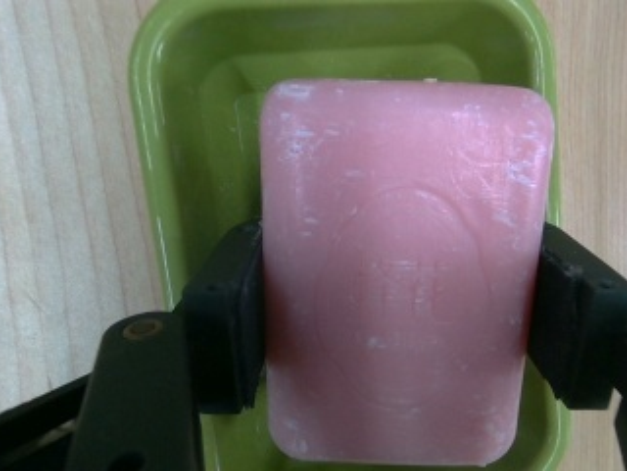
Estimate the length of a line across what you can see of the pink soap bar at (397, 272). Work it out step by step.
True span ~ 4.7 cm
Endpoints: (266, 270), (534, 275)
Span in the image = sqrt((534 - 266)**2 + (275 - 270)**2) = 268 px
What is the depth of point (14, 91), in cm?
11.4
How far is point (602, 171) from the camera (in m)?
0.144
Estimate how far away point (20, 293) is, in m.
0.117
